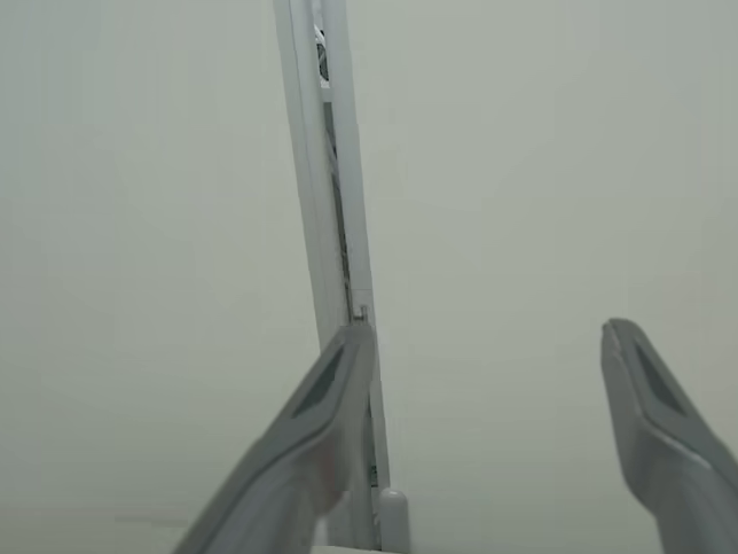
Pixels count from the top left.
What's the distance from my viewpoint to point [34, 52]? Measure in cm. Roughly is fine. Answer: 78 cm
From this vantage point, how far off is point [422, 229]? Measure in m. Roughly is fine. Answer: 0.64 m
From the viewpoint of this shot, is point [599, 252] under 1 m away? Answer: Yes
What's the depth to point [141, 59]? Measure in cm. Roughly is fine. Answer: 73 cm
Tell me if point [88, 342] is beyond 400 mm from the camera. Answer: Yes
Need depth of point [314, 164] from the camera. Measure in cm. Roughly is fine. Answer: 67 cm
